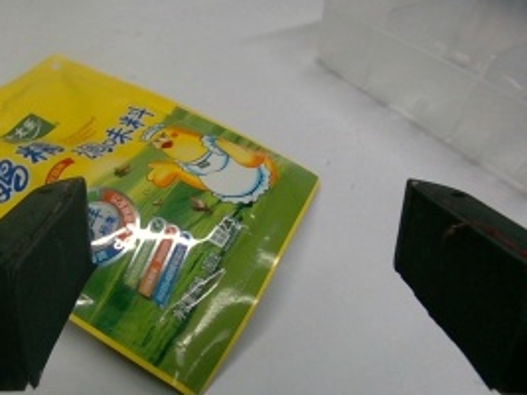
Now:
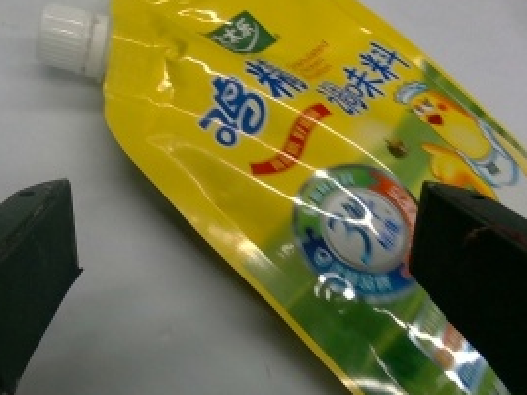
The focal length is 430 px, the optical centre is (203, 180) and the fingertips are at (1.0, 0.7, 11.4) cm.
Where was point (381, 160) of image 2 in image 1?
[106, 182]
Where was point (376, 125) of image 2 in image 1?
[112, 160]
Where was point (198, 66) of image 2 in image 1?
out of view
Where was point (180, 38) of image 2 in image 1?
out of view
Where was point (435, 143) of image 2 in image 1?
[159, 160]
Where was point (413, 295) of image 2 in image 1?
[123, 257]
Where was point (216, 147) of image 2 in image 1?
out of view
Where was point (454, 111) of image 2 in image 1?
[184, 135]
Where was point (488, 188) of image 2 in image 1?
[196, 178]
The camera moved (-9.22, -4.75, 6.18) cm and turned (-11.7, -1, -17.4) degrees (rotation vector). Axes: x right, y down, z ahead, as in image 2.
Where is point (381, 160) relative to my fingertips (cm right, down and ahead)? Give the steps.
Same point in image 1: (106, 182)
Lens distortion: small
Without the rotation = (106, 182) rotated by (11.7, 1, 17.4) degrees = (129, 66)
Shift in x = 129 - 381 = -252 px
Pixels from centre = 129 - 203 = -74 px
Depth = (focal length * move right - pixels from centre * move ahead) / shift = (430 * (-9.22) - (-74) * 6.18) / (-252) = (-3964.6 - (-457.32)) / (-252) = -3507.28 / (-252) = 13.9 cm
Right of the camera = (x - centre x) * depth / focal length = (381 - 203) * 13.9 / 430 = 5.8 cm
Down from the camera = (y - centre y) * depth / focal length = (160 - 180) * 13.9 / 430 = -0.6 cm
From the fingertips = (right, down, depth) - fingertips = (5.8, -0.6, 13.9) - (1.0, 0.7, 11.4) = (4.8, -1.3, 2.5) cm
Between the fingers? no
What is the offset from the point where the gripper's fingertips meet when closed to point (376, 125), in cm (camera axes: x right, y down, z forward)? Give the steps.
Same point in image 1: (112, 160)
Lens distortion: small
Without the rotation = (112, 160) rotated by (11.7, 1, 17.4) degrees = (141, 45)
Shift in x = 141 - 376 = -235 px
Pixels from centre = 141 - 203 = -62 px
Depth = (focal length * move right - pixels from centre * move ahead) / shift = (430 * (-9.22) - (-62) * 6.18) / (-235) = (-3964.6 - (-383.16)) / (-235) = -3581.44 / (-235) = 15.2 cm
Right of the camera = (x - centre x) * depth / focal length = (376 - 203) * 15.2 / 430 = 6.1 cm
Down from the camera = (y - centre y) * depth / focal length = (125 - 180) * 15.2 / 430 = -1.9 cm
From the fingertips = (right, down, depth) - fingertips = (6.1, -1.9, 15.2) - (1.0, 0.7, 11.4) = (5.1, -2.6, 3.8) cm
Between the fingers? no
